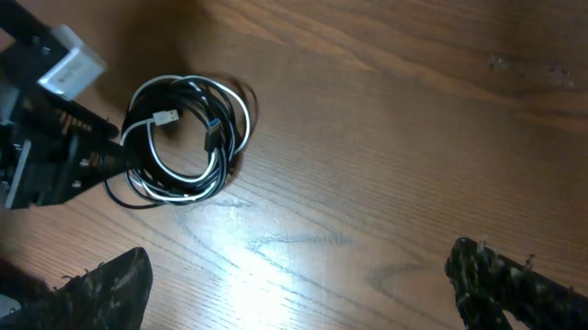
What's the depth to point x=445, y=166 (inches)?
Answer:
12
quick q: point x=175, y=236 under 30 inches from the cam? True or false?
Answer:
True.
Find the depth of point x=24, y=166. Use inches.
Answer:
8
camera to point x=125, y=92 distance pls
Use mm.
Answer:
350
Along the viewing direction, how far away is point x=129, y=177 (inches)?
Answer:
13
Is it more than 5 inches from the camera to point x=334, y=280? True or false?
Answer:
True.
